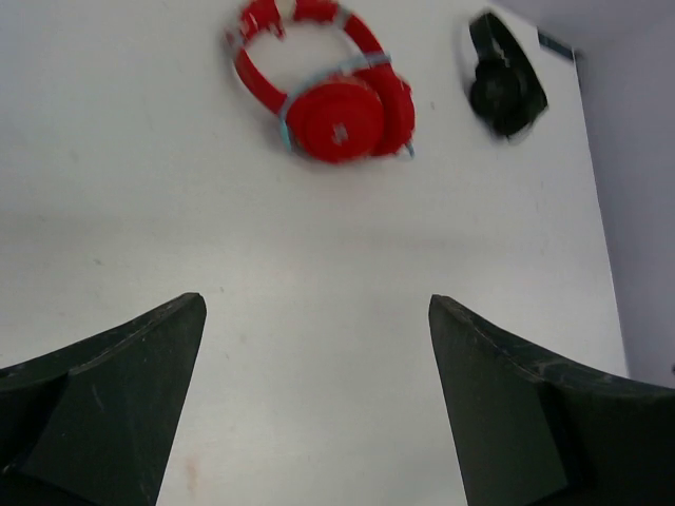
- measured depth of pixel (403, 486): 16 inches.
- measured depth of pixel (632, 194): 28 inches.
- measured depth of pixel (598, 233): 27 inches.
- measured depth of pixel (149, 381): 4 inches.
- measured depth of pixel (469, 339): 4 inches.
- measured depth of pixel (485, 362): 4 inches.
